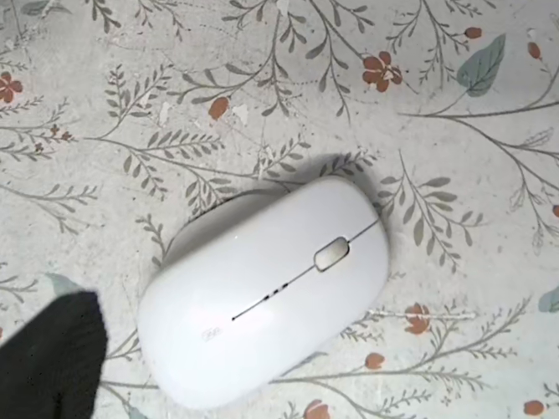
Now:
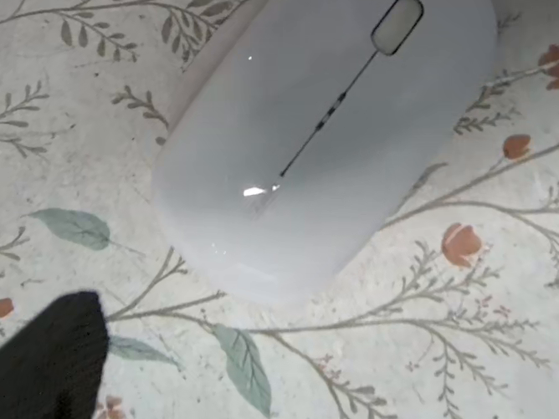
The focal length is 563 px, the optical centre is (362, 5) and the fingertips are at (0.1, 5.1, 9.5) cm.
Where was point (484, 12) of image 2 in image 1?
[382, 265]
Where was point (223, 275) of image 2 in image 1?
[159, 372]
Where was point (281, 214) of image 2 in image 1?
[217, 345]
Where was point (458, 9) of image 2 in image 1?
[369, 258]
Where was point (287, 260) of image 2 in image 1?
[206, 379]
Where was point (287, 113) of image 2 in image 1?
[248, 282]
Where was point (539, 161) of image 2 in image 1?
[384, 377]
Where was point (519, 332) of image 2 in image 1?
out of view
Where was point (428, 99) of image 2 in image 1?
[332, 307]
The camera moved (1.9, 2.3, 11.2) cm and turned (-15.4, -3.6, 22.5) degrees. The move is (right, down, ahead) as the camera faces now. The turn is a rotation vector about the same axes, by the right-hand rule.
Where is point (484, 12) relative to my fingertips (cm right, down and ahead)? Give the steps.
Same point in image 1: (382, 265)
Lens distortion: small, but non-square pixels can throw off triangulation
Depth: about 15.5 cm
Right of the camera = (x - centre x) * depth / focal length = (484 - 362) * 15.5 / 563 = 3.4 cm
Down from the camera = (y - centre y) * depth / focal length = (12 - 5) * 15.5 / 563 = 0.2 cm
Offset = (right, down, depth) - fingertips = (3.4, 0.2, 15.5) - (0.1, 5.1, 9.5) = (3.3, -4.9, 6.0) cm
Would closing now pinch that exact spot? no
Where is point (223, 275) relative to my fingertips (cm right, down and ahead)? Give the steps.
Same point in image 1: (159, 372)
Lens distortion: small, but non-square pixels can throw off triangulation
Depth: about 15.0 cm
Right of the camera: about -3.7 cm
Down from the camera: about 6.7 cm
Offset = (right, down, depth) - fingertips = (-3.7, 6.7, 15.0) - (0.1, 5.1, 9.5) = (-3.8, 1.6, 5.5) cm
Would closing now pinch that exact spot? no
